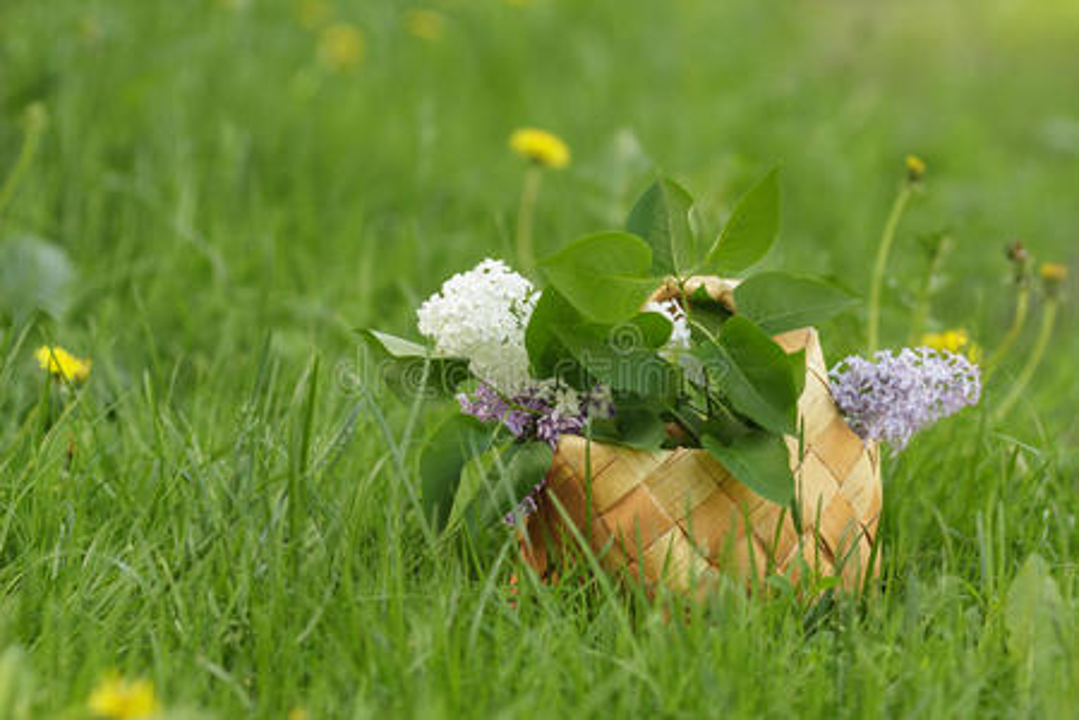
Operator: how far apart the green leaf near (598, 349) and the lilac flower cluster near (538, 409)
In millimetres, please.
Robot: roughly 61 millimeters
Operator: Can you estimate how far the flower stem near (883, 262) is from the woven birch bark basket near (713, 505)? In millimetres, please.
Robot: 448 millimeters or so.
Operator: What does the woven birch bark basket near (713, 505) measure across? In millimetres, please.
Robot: About 200 millimeters.
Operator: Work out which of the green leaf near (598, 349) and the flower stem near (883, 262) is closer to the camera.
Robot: The green leaf.
